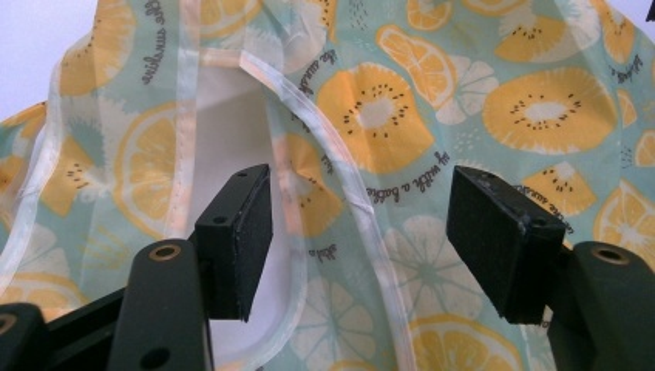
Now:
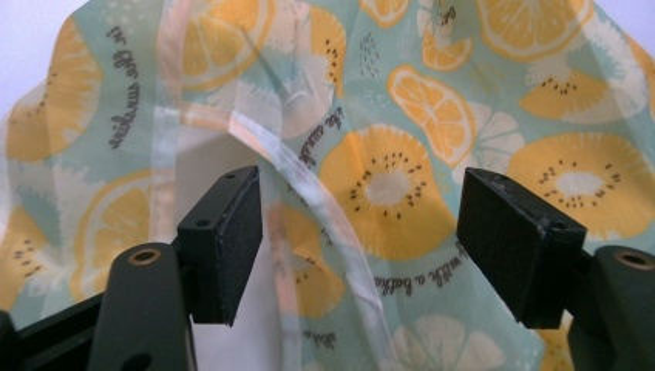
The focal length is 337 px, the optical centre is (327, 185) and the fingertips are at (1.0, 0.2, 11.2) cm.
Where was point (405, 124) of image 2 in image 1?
[391, 65]
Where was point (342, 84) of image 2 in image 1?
[334, 30]
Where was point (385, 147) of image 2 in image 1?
[372, 80]
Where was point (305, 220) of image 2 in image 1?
[306, 144]
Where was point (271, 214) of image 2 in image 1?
[278, 147]
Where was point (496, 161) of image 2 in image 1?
[474, 101]
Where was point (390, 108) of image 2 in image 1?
[377, 53]
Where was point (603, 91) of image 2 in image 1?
[562, 30]
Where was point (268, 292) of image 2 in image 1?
[277, 217]
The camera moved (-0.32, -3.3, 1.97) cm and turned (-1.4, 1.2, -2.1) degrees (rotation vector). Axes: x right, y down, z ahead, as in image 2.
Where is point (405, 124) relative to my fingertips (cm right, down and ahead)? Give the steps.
Match in image 1: (391, 65)
Lens distortion: small
Corrected for the turn = (391, 65) rotated by (1.4, -1.2, 2.1) degrees = (389, 58)
Disparity in y = 58 - 124 = -66 px
Pixels from centre = 58 - 185 = -127 px
Depth = (focal length * move down - pixels from centre * move ahead) / disparity = (337 * (-3.3) - (-127) * 1.97) / (-66) = (-1112.1 - (-250.19)) / (-66) = -861.91 / (-66) = 13.1 cm
Right of the camera = (x - centre x) * depth / focal length = (405 - 327) * 13.1 / 337 = 3.0 cm
Down from the camera = (y - centre y) * depth / focal length = (124 - 185) * 13.1 / 337 = -2.4 cm
From the fingertips = (right, down, depth) - fingertips = (3.0, -2.4, 13.1) - (1.0, 0.2, 11.2) = (2.0, -2.6, 1.9) cm
Is that point where the fingertips would close? no
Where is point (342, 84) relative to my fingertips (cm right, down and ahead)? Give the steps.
Match in image 1: (334, 30)
Lens distortion: small
Corrected for the turn = (334, 30) rotated by (1.4, -1.2, 2.1) degrees = (333, 20)
Disparity in y = 20 - 84 = -64 px
Pixels from centre = 20 - 185 = -165 px
Depth = (focal length * move down - pixels from centre * move ahead) / disparity = (337 * (-3.3) - (-165) * 1.97) / (-64) = (-1112.1 - (-325.05)) / (-64) = -787.05 / (-64) = 12.3 cm
Right of the camera = (x - centre x) * depth / focal length = (342 - 327) * 12.3 / 337 = 0.5 cm
Down from the camera = (y - centre y) * depth / focal length = (84 - 185) * 12.3 / 337 = -3.7 cm
From the fingertips = (right, down, depth) - fingertips = (0.5, -3.7, 12.3) - (1.0, 0.2, 11.2) = (-0.5, -3.9, 1.1) cm
Is that point where the fingertips would close? no
